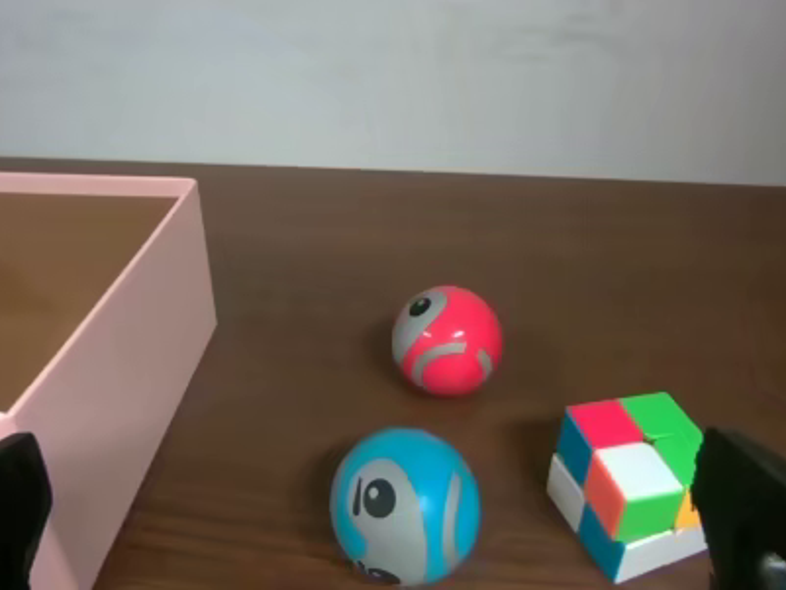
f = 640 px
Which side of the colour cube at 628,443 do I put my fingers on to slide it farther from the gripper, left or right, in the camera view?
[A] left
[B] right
[A]
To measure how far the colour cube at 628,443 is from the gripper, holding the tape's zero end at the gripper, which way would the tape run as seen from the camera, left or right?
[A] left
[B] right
[B]
